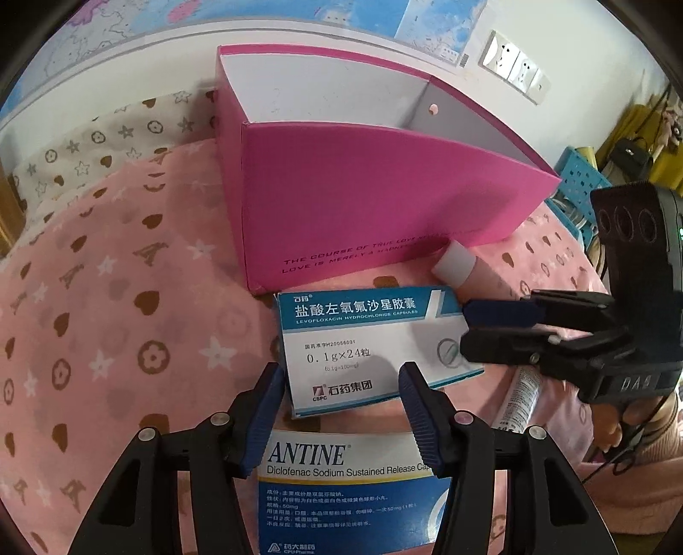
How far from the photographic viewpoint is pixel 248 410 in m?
0.080

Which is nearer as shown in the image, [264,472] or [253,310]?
[264,472]

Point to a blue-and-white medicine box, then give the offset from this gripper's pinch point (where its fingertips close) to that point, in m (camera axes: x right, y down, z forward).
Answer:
(367, 337), offset (0.012, -0.016, -0.003)

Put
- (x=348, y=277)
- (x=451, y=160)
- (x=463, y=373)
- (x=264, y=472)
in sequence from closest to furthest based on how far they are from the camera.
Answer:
1. (x=264, y=472)
2. (x=451, y=160)
3. (x=463, y=373)
4. (x=348, y=277)

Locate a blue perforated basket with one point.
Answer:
(581, 179)

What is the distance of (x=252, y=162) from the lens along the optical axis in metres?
0.072

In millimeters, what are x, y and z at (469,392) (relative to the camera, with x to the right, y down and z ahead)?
(79, 58, 145)

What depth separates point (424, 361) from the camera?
13.2cm

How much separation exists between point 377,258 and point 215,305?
4.05 inches

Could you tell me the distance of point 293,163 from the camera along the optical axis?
7.9 cm

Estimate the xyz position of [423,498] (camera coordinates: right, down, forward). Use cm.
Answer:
(3.5, 8.6, 8.5)

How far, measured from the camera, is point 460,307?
162 mm

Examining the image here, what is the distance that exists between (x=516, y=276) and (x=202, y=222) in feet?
0.905

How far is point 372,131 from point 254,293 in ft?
0.345

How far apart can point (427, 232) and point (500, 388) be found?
0.388 ft

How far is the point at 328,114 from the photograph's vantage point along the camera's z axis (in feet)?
0.881

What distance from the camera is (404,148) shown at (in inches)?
3.55

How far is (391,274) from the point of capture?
178 millimetres

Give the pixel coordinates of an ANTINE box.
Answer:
(342, 481)

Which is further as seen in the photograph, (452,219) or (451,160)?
(452,219)

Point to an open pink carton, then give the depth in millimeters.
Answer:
(375, 191), 108 millimeters
